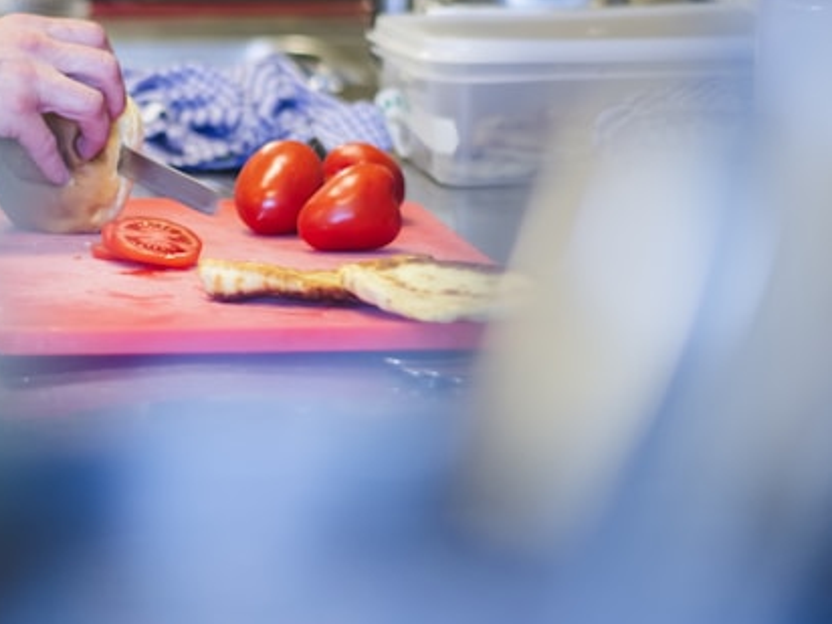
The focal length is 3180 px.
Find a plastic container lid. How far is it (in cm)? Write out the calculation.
Pixel: (568, 35)
Edge pixels: (370, 39), (754, 27)
Span in the image = sqrt((754 - 370)^2 + (39 - 27)^2) = 384 px
True span ≈ 31.5 cm
Depth = focal length * true span / span in the image = 3180 * 31.5 / 384 = 260.9 cm
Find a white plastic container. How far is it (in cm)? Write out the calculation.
Pixel: (556, 83)
Edge pixels: (378, 99), (750, 59)
Span in the image = sqrt((750 - 378)^2 + (99 - 59)^2) = 374 px
True span ≈ 30.2 cm
Depth = focal length * true span / span in the image = 3180 * 30.2 / 374 = 256.8 cm
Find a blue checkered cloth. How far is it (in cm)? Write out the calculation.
Pixel: (243, 112)
Edge pixels: (140, 110), (382, 116)
Span in the image = sqrt((382 - 140)^2 + (116 - 110)^2) = 242 px
True span ≈ 20.6 cm
Depth = focal length * true span / span in the image = 3180 * 20.6 / 242 = 270.7 cm
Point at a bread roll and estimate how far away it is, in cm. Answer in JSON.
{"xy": [77, 192], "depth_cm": 232.2}
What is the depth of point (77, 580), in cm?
176.8
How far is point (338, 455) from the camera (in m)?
1.927
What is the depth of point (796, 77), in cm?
227.9
